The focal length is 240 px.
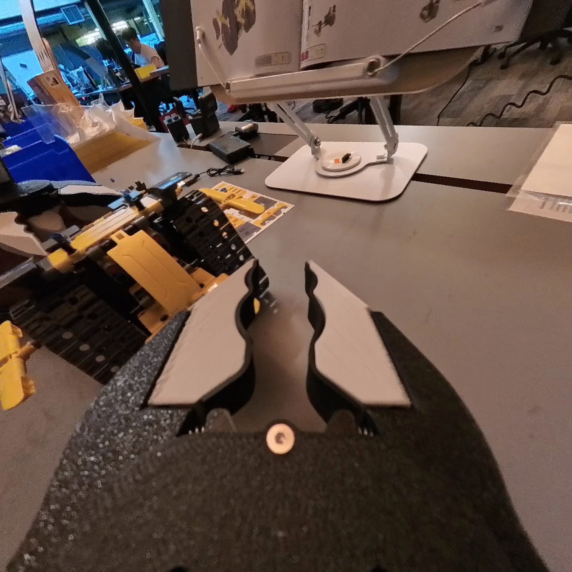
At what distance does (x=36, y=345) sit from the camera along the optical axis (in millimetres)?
154

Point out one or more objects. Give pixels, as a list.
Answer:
- cable [222,171]

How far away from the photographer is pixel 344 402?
0.067m

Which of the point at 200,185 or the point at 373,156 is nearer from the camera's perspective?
the point at 373,156

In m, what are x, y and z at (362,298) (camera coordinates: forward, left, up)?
(0.225, -0.072, -0.012)

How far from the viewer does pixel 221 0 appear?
0.911 feet

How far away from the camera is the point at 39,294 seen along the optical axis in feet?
0.476

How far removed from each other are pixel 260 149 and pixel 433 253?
1.458ft

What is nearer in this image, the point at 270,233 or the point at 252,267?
the point at 252,267

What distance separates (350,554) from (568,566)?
0.531 ft

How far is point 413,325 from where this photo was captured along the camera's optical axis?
198mm

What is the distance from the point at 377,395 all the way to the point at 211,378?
4.6 cm

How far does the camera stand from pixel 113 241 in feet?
0.489

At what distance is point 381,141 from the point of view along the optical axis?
422mm

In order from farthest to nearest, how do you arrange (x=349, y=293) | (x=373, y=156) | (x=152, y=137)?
(x=152, y=137) → (x=373, y=156) → (x=349, y=293)

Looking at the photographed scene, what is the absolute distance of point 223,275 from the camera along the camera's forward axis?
0.180m

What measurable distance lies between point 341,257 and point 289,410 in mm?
164

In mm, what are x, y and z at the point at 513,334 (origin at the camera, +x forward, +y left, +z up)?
(177, -168, -35)
